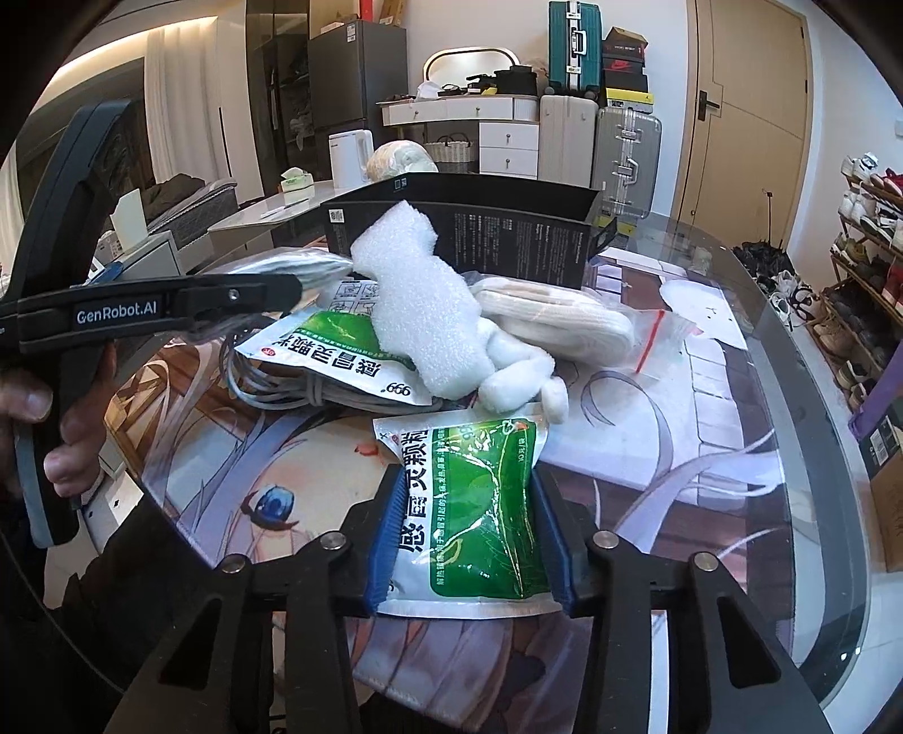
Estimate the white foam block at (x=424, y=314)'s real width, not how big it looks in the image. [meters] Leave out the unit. 0.039
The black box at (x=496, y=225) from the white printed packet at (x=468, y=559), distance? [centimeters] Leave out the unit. 15.7
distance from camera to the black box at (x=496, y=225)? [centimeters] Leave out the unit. 16.8
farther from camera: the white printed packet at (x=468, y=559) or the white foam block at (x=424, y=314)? white foam block
